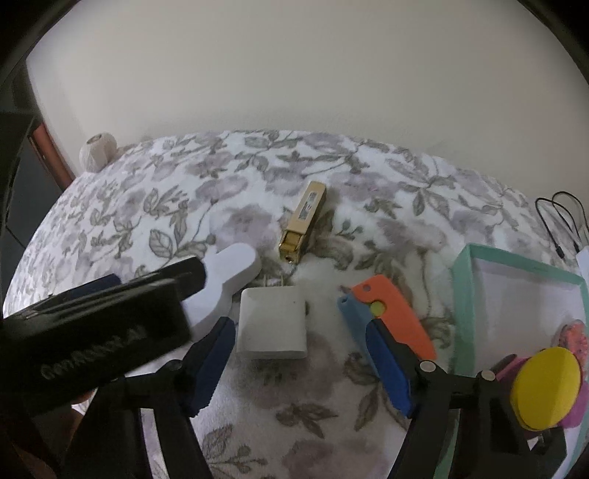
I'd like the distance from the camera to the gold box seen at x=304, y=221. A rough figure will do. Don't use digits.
one hundred seventy-five millimetres
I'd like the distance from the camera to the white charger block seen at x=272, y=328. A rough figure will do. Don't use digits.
one hundred twenty-five millimetres
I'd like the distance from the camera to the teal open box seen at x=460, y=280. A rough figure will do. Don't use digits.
one hundred thirty-eight millimetres
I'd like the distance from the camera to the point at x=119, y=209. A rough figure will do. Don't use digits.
two hundred fifty-three millimetres
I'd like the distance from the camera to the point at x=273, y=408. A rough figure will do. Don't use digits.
one hundred nineteen millimetres
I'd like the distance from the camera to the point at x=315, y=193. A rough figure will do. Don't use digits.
one hundred ninety-two millimetres
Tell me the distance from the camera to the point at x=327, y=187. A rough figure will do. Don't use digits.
two hundred twenty-one millimetres
